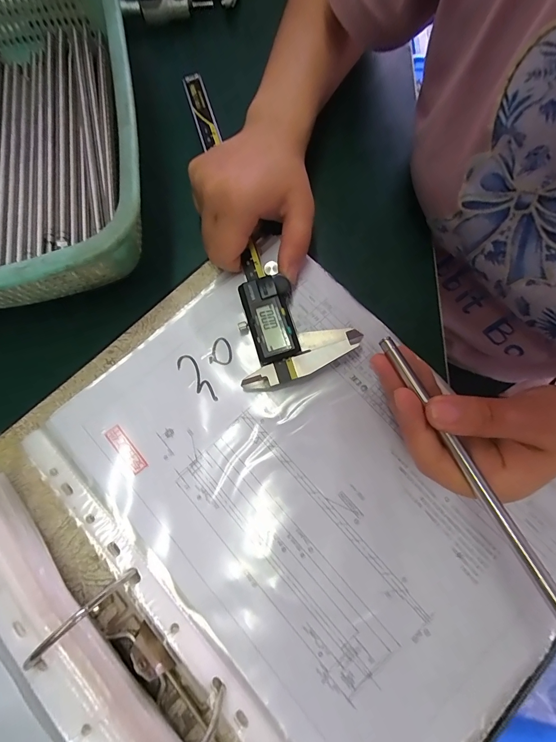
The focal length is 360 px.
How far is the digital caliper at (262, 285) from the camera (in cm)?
27.3
